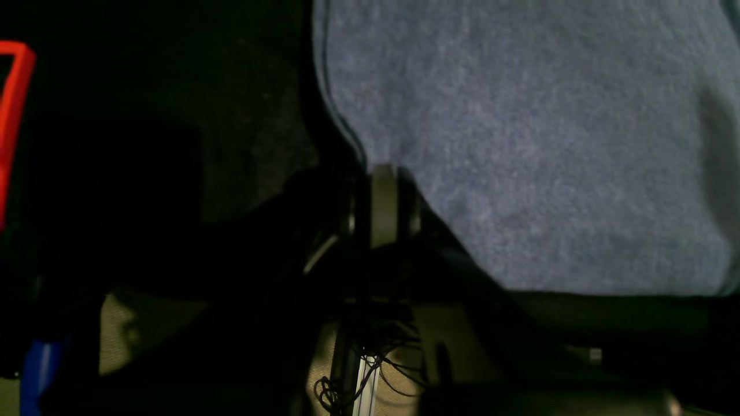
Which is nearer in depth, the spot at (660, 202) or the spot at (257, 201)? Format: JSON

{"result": "spot at (257, 201)"}

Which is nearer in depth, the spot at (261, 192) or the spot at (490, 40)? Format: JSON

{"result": "spot at (261, 192)"}

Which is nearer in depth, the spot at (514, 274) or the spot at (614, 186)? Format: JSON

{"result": "spot at (514, 274)"}

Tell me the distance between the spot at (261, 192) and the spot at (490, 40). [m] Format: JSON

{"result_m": 0.117}

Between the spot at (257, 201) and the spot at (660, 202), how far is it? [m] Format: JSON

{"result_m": 0.201}

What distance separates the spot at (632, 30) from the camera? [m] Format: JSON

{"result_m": 0.170}

